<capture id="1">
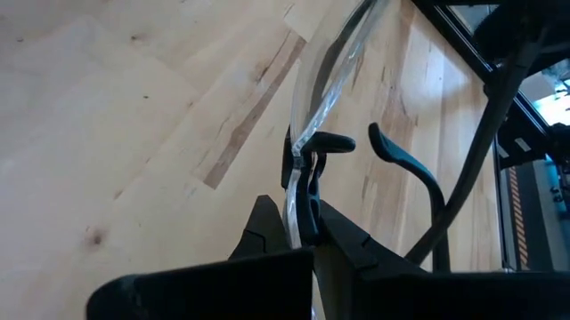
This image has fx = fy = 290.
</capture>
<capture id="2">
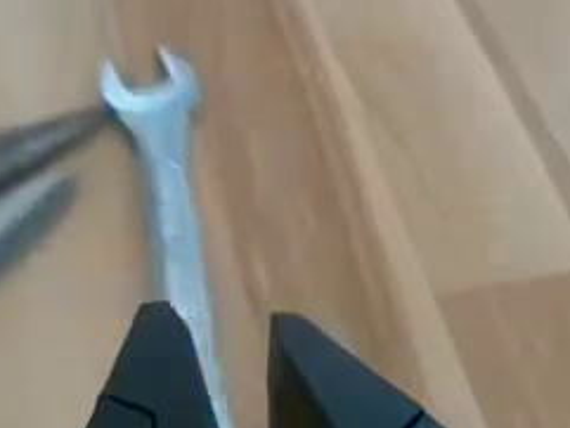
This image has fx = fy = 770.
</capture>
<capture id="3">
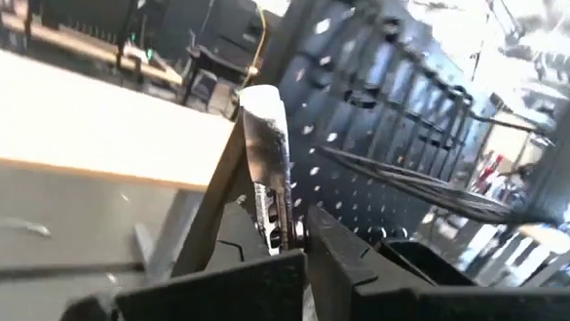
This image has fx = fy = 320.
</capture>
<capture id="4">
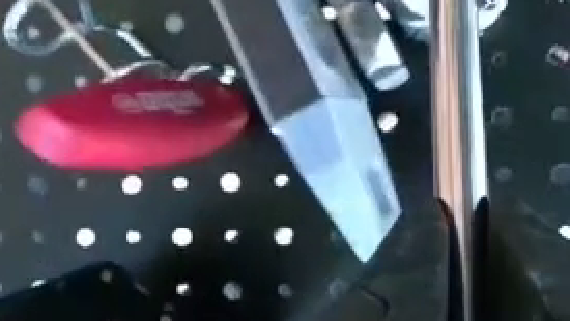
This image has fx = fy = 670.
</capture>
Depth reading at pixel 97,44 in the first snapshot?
0.182 meters
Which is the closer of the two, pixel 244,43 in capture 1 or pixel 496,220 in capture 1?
Pixel 244,43 in capture 1
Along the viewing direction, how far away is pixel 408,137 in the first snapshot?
0.349 meters
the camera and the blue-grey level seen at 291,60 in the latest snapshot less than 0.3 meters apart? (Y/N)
Y
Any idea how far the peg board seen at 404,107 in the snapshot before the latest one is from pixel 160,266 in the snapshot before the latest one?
1.561 meters
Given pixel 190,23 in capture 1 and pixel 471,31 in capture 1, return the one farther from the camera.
Pixel 471,31 in capture 1
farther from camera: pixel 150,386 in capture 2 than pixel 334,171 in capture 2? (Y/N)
N
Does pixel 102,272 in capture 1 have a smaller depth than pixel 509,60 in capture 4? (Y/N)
Y
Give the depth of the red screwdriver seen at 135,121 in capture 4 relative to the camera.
0.174 meters
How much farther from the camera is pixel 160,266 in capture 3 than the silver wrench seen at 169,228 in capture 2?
1.341 meters
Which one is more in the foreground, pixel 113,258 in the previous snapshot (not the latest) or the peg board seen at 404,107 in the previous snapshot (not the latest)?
The peg board seen at 404,107 in the previous snapshot (not the latest)
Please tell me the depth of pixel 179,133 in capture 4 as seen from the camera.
0.188 meters
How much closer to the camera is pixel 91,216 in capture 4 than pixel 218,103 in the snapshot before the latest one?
2.698 meters
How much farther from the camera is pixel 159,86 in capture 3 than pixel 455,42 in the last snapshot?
2.191 meters
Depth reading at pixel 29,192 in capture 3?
1.678 meters
